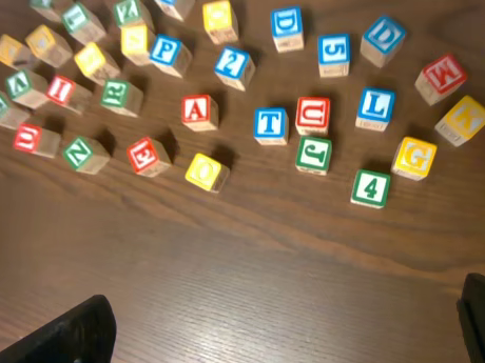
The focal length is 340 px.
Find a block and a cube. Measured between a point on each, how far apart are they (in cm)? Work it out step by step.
Block: at (443, 77), depth ≈ 31.3 cm
Cube: at (385, 36), depth ≈ 32.6 cm
Difference in the image plane ≈ 6.6 cm
Depth difference = 32.6 - 31.3 = 1.3 cm
Distance = sqrt(difference in the image plane^2 + depth difference^2) = sqrt(6.6^2 + 1.3^2) = 6.7 cm
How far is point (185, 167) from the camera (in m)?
0.38
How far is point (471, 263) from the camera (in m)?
0.32
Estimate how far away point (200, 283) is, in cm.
36.3
